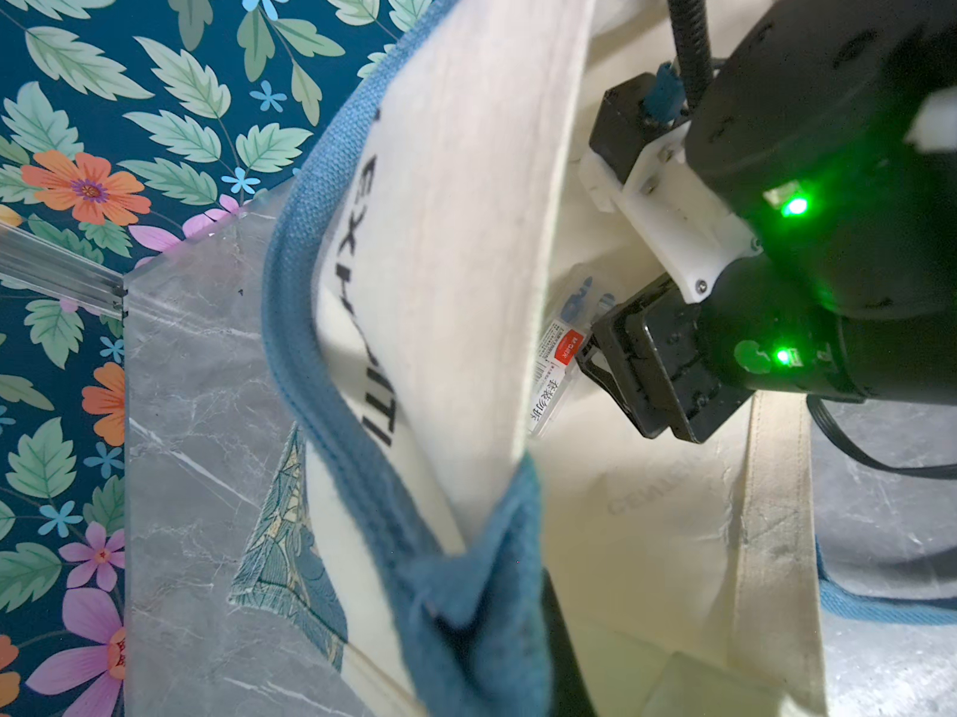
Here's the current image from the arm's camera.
Query: How far forward of the tool tip is the light blue woven strap handle near x=922, y=616, along the tool axis?
Result: 8 cm.
Query: Looking at the image, how far left or right of the fingertips is the light blue woven strap handle near x=922, y=616?
Result: Right: 22 cm.
Query: As seen by the hand camera, should the hand move up or down to line up on the light blue woven strap handle near x=922, y=616?
Result: Down.
